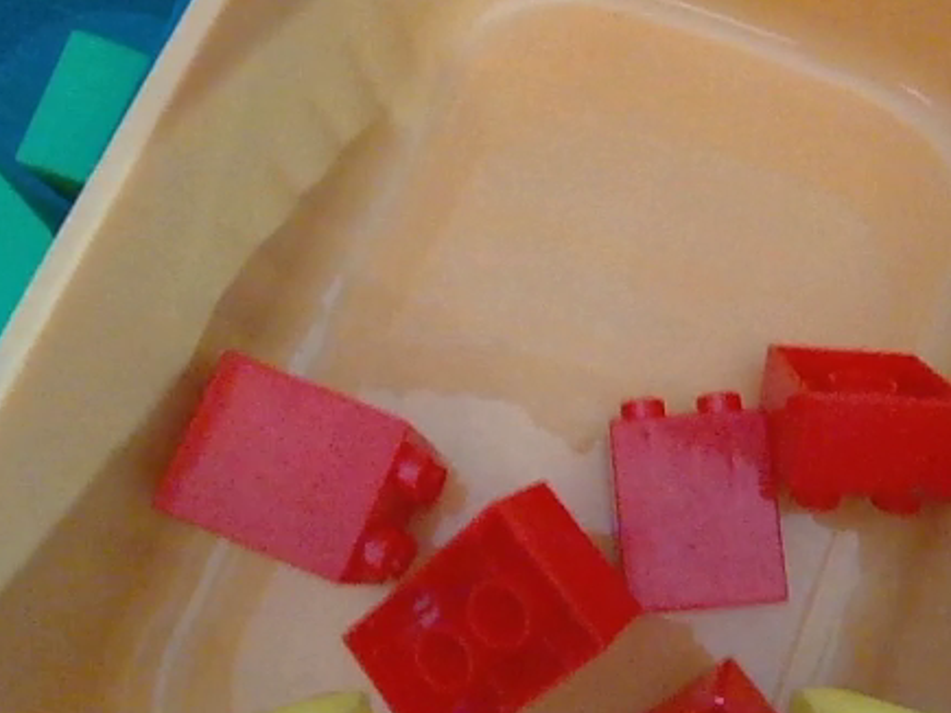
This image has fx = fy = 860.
Suppose the red two-stud brick at 519,600 is dragged straight away from the red lego at 291,469. Which way does it move in the camera's view, left or right? Answer in JSON.

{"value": "right"}

A hand sweeping in sideways from the left side of the frame would come level with which one first, the red lego at 291,469 or the red two-stud brick at 519,600? Answer in JSON.

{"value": "the red lego"}

